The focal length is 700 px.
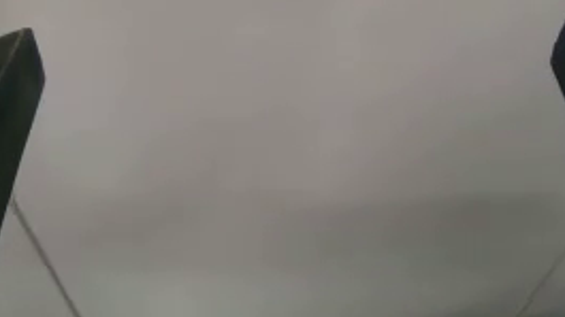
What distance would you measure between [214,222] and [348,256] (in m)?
0.13

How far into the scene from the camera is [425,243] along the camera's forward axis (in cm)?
57.6

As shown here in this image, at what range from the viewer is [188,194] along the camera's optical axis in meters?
0.47

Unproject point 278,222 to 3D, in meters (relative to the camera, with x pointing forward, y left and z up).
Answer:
(0.524, 0.003, -0.046)

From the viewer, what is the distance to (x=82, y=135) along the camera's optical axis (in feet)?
1.31

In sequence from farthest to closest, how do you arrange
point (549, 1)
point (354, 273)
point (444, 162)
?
point (354, 273) → point (444, 162) → point (549, 1)

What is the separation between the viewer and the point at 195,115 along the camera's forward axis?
1.288ft

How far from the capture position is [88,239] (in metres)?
0.53

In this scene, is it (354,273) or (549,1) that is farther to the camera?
(354,273)

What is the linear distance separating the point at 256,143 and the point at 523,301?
16.33 inches

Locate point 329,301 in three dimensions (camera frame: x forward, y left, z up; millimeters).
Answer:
(678, -44, -133)

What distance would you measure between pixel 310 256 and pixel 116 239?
0.515ft

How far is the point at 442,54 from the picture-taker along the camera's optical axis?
363mm

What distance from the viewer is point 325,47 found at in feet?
1.15

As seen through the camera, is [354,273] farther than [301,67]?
Yes

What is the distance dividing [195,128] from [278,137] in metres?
0.05

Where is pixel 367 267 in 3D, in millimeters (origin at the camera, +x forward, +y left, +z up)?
(613, -72, -91)

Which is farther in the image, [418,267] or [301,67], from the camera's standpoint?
[418,267]

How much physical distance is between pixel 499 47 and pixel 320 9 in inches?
4.08

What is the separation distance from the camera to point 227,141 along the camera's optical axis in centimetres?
42.1

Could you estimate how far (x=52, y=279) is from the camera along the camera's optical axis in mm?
583

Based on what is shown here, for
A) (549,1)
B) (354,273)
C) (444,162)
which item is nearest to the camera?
(549,1)

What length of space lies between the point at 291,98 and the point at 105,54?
10.6 cm
